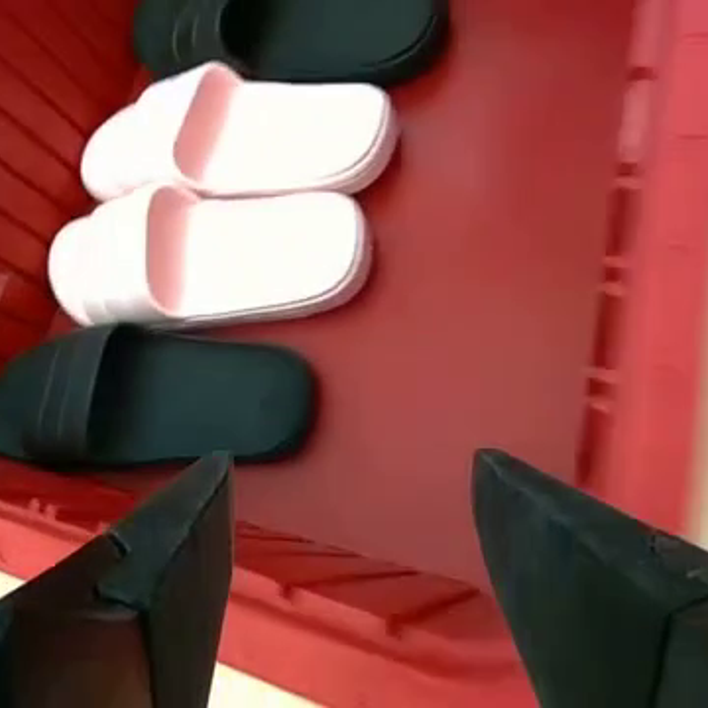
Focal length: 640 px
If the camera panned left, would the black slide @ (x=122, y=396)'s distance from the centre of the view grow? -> no
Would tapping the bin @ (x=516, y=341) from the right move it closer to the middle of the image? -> yes
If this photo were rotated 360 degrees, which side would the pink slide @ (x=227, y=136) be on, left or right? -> left
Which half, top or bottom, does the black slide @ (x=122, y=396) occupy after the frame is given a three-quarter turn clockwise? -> bottom
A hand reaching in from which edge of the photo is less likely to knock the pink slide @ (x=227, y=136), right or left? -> right
